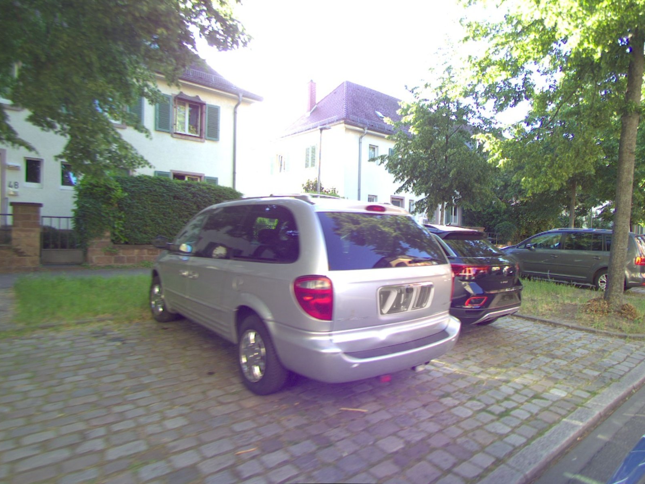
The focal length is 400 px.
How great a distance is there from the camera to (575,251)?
10775 mm

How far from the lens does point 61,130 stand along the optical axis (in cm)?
654

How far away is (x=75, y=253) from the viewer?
405 inches

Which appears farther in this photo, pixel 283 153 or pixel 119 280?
pixel 283 153

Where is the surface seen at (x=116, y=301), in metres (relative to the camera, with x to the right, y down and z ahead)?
(-3.28, 0.91, 6.49)

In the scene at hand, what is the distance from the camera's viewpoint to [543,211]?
2300 cm

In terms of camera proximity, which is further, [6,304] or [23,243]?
[23,243]

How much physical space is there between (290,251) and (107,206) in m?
8.91

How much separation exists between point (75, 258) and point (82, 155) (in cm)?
422

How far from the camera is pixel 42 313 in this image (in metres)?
5.72

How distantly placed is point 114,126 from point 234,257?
3.65m

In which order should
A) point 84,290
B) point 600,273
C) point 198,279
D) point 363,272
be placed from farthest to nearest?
point 600,273 > point 84,290 > point 198,279 > point 363,272

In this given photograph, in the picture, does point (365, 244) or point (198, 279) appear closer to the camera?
point (365, 244)

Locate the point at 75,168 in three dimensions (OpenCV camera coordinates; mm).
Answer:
(-4520, -1288, 7455)

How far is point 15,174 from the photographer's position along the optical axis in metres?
12.4

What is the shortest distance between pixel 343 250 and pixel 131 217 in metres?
9.28

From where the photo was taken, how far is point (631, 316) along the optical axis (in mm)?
6564

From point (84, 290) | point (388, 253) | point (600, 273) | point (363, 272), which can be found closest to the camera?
point (363, 272)

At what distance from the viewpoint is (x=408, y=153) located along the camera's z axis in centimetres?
1271

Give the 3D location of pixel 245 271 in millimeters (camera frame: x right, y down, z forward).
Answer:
(-689, 255, 3641)

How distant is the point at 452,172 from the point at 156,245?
8.70m

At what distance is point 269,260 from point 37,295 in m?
5.01

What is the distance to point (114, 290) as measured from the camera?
22.8 ft
